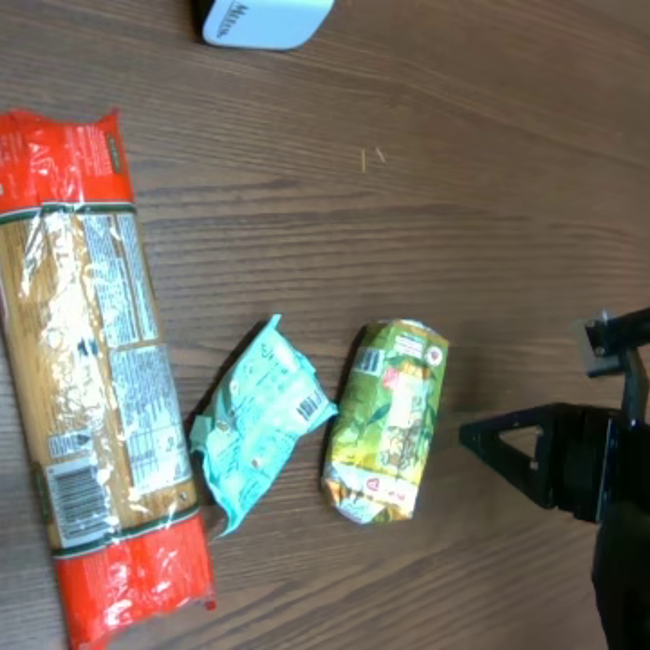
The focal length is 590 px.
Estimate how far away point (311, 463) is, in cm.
41.5
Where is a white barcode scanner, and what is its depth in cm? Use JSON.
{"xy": [257, 27], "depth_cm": 40.5}
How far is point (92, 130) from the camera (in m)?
0.335
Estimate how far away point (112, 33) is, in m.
0.379
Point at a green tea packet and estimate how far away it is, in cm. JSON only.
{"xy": [385, 427], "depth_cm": 39.4}
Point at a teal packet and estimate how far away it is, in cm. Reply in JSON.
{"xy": [268, 407], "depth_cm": 37.5}
